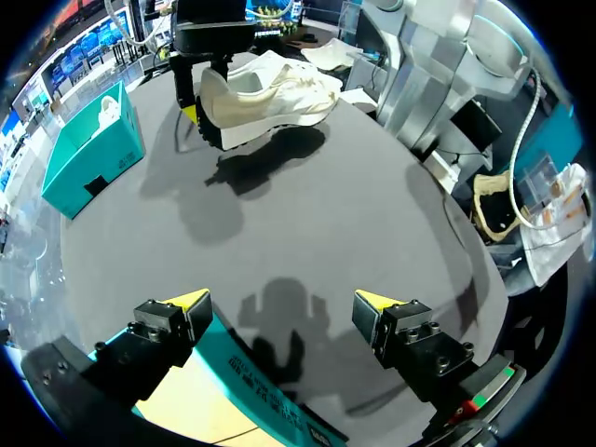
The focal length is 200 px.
Which sits closer to the camera, point column 175, row 324 or the shoe located at column 265, row 93, in this frame? Reply in plain English. In the depth comparison of point column 175, row 324 and the shoe located at column 265, row 93, the closer one is point column 175, row 324.
Taking depth into account, what's the distance between the shoe located at column 265, row 93 and point column 288, row 242? Reply in plain English. Going straight from the shoe located at column 265, row 93 to point column 288, row 242 covers 0.234 metres.
Where along the depth axis is point column 288, row 242, counting from the camera? Reply in plain English. Point column 288, row 242 lies at roughly 0.329 metres from the camera.
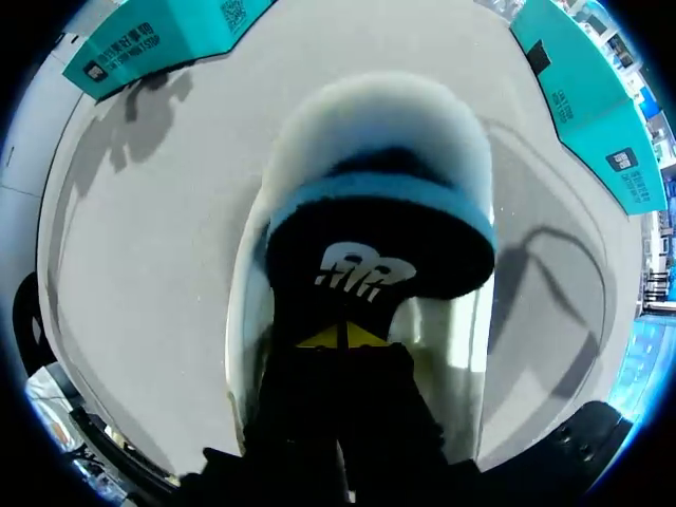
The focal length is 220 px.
Taking depth into account, what's the distance between point column 210, row 142 and point column 506, row 304? Reply in plain English. Going straight from point column 210, row 142 to point column 506, row 304 covers 0.273 metres.
Where along the depth axis is point column 226, row 185, counting from the camera? Reply in plain English. Point column 226, row 185 lies at roughly 0.143 metres from the camera.
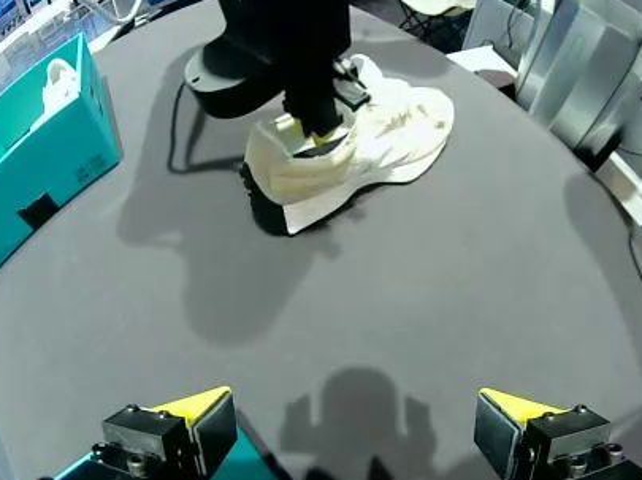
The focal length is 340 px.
Taking depth into account, what's the distance between point column 336, row 238 and point column 462, row 244? Reply in plain English. Going straight from point column 336, row 238 to point column 462, row 244 covers 0.140 metres.
Where along the depth axis is point column 462, row 244, counting from the camera? Reply in plain English. Point column 462, row 244 lies at roughly 0.353 metres from the camera.
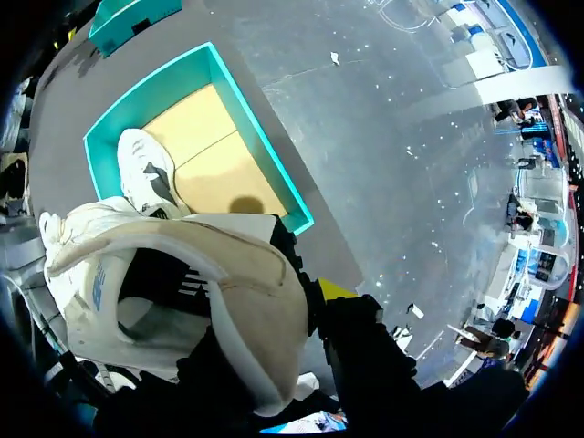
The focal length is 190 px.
Taking depth into account, what's the distance between point column 335, row 197 and point column 331, row 161? Reply in plain English. Going straight from point column 335, row 197 to point column 331, row 161 covers 0.251 metres.
Where along the depth axis is point column 333, row 94, counting from the camera? Reply in plain English. Point column 333, row 94 lies at roughly 1.228 metres from the camera.
